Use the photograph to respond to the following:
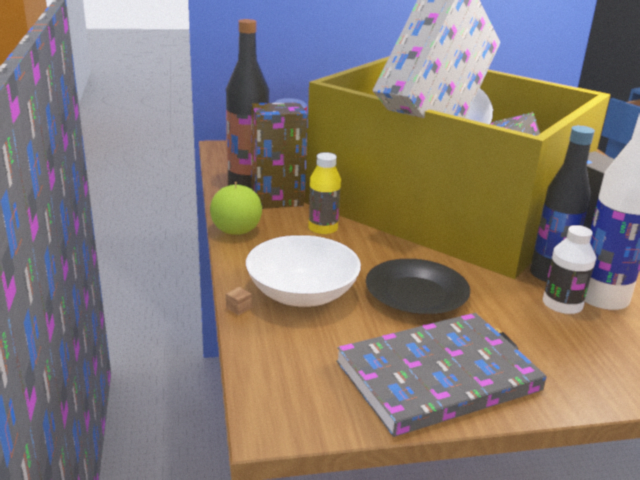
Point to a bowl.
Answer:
(303, 269)

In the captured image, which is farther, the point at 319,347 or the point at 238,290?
the point at 238,290

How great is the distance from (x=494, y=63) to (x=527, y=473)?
0.912 metres

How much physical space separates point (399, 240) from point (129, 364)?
3.123 ft

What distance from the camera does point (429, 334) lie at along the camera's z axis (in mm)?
893

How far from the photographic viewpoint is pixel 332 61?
5.040 ft

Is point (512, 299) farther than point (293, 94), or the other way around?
point (293, 94)

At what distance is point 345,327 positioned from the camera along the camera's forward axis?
0.936 meters

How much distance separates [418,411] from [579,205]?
1.377 feet

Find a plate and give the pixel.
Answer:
(418, 286)

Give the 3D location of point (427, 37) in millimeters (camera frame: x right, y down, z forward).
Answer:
(158, -297, 1040)

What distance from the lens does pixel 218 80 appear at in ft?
4.956

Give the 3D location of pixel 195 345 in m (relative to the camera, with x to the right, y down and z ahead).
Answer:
(-0.332, 0.282, 1.892)

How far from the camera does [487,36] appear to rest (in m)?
1.138

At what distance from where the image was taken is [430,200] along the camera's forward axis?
1104 millimetres

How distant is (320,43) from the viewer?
4.963 ft

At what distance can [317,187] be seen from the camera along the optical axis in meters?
1.132

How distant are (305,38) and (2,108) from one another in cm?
79.8

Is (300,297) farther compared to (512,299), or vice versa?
(512,299)
